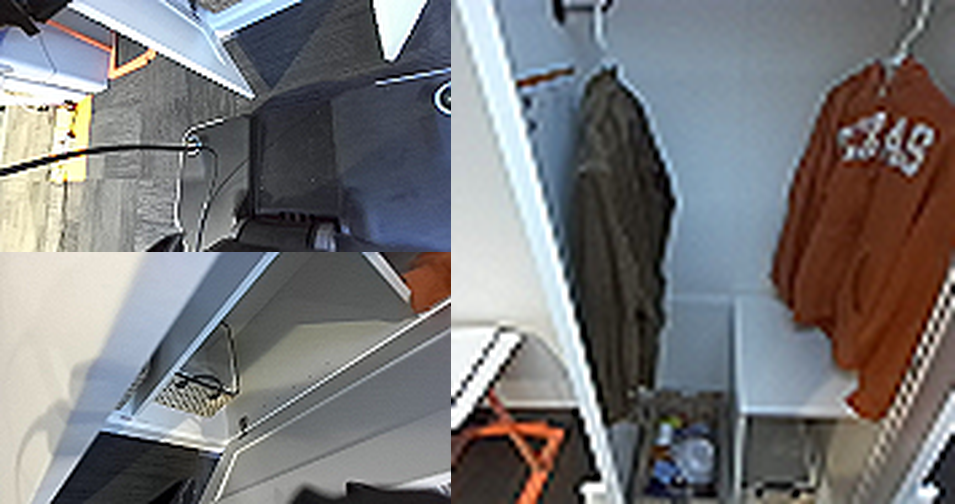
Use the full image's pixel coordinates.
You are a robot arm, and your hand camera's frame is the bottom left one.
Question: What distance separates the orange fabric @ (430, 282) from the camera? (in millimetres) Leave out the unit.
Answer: 493

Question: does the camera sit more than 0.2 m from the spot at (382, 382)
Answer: yes

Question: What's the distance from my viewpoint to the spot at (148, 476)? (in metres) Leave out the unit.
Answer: 0.801

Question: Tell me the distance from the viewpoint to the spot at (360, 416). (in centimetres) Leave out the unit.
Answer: 47.2

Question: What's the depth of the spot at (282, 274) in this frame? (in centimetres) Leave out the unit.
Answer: 92.5

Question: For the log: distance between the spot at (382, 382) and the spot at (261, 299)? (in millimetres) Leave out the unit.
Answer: 639

